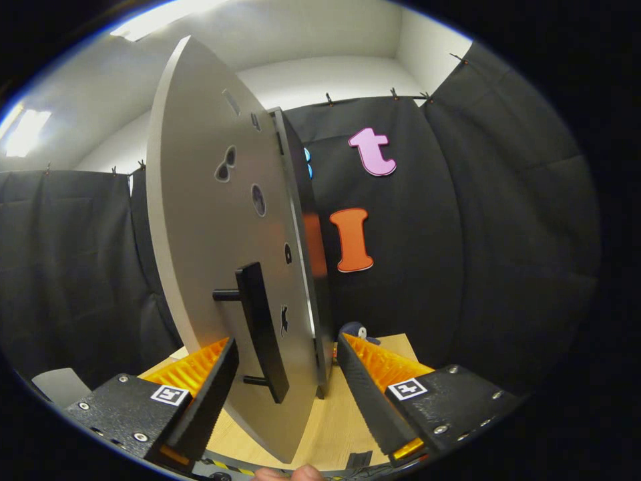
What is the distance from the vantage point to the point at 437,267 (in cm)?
85.6

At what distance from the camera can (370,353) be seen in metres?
0.120

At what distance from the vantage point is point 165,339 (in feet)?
3.057

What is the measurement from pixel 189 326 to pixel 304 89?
1.435m

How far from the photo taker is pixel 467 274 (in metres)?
0.832

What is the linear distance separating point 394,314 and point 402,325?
7.5 cm

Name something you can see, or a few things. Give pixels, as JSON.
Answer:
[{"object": "black cloth wall", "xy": [66, 267]}, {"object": "cabinet door", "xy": [213, 220]}, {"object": "wooden counter", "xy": [333, 414]}]

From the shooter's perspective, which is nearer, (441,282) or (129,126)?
(441,282)

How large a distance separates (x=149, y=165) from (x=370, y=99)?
1.158m

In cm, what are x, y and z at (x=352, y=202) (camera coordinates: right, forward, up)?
(13.8, 89.8, 18.3)

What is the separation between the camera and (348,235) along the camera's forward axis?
900 millimetres

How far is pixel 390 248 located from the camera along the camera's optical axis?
882 millimetres

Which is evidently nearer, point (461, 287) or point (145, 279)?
point (461, 287)

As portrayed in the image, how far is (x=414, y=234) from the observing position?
2.854 ft

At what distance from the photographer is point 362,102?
878mm

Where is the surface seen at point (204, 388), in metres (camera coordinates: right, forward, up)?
(-0.052, 0.070, -0.082)

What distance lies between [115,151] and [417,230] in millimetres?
2372
